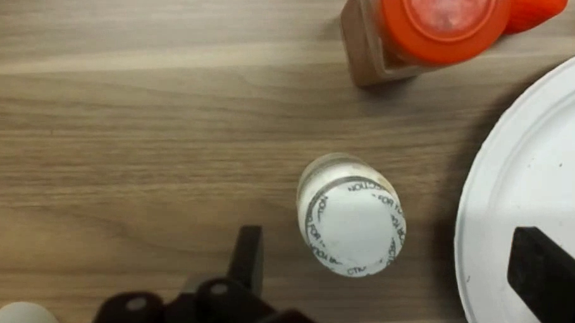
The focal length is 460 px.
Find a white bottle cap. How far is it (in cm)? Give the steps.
Position in the image: (350, 211)
Opposite edges: (301, 230), (398, 198)
Size in pixels = √((398 − 301)² + (230 − 198)²) = 102 px
Physical size ≈ 4.1 cm
Depth = focal length × physical size ÷ size in pixels = 460 × 4.1 ÷ 102 = 18.5 cm
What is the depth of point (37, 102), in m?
0.256
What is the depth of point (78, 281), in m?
0.271
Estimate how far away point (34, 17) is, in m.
0.250
